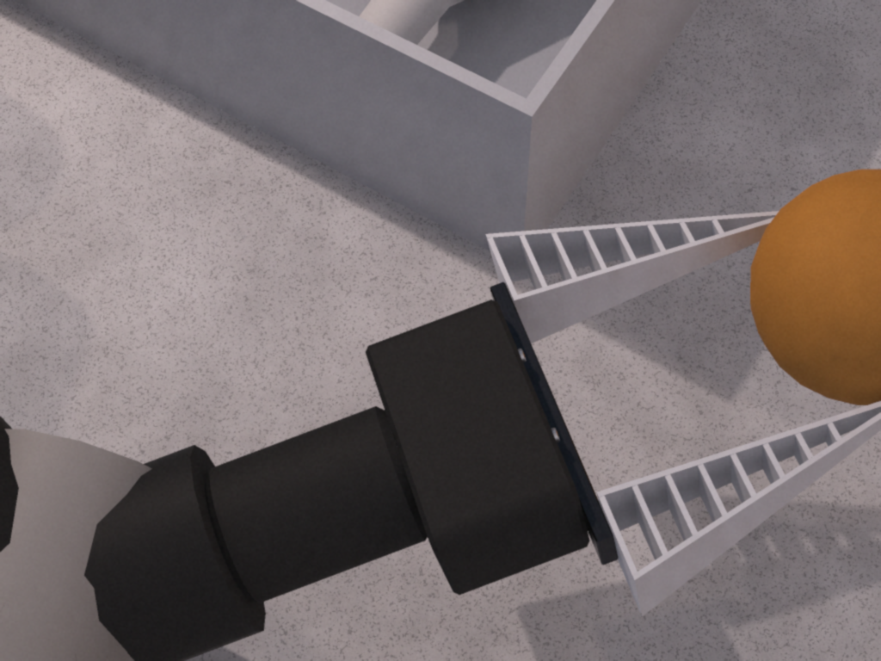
Prompt: Of the spot at pixel [489, 148] and the spot at pixel [131, 541], which one is farther from the camera?
Response: the spot at pixel [489, 148]

Prompt: How far back from the lens is the spot at pixel [458, 174]?
Response: approx. 59.3 centimetres

Prompt: Would you say the spot at pixel [194, 563] lies more than 100 centimetres from where the camera is?
Response: nope

Prompt: What's the depth to the spot at pixel [693, 54]?
Response: approx. 68.4 centimetres

